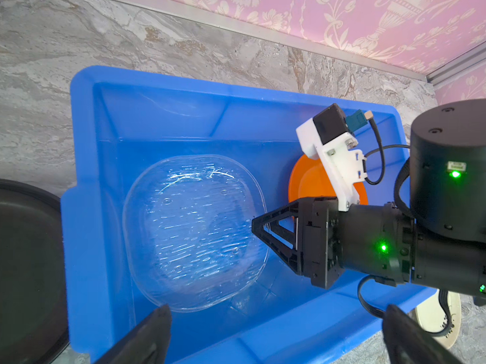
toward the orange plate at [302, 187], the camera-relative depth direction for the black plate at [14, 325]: farther
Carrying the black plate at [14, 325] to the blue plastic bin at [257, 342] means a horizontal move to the right in the frame.
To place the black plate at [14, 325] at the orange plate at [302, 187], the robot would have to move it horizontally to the right in the image.
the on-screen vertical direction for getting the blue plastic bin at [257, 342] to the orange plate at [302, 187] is up
